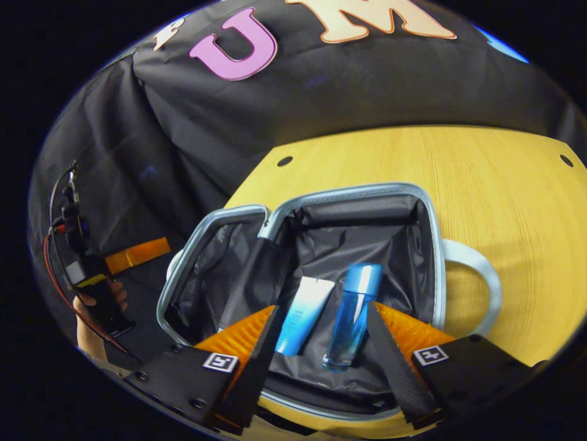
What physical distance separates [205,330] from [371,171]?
0.483 metres

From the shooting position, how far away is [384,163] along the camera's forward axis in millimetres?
382

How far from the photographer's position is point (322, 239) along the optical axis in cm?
31.3

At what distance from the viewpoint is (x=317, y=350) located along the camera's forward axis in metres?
0.199

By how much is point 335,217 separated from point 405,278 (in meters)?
0.143

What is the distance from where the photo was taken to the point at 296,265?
30.2 centimetres

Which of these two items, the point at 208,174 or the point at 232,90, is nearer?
the point at 232,90

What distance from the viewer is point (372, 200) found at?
9.85 inches

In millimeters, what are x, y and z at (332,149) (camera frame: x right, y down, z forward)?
(103, -224, 509)

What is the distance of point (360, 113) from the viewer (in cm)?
45.6

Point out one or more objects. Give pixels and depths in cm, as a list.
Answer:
- open suitcase (350,191): 26.0 cm
- blue bottle (353,315): 16.8 cm
- white-and-blue tube (304,312): 22.9 cm
- table (479,171): 24.6 cm

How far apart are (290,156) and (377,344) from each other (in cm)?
60.4

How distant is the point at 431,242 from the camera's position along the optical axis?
0.172 meters

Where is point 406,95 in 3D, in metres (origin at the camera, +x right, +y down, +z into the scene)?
(0.281, -0.382, 0.356)

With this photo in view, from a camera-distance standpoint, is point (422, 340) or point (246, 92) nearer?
point (422, 340)

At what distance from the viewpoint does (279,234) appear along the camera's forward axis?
0.298m

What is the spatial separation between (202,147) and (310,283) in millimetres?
826
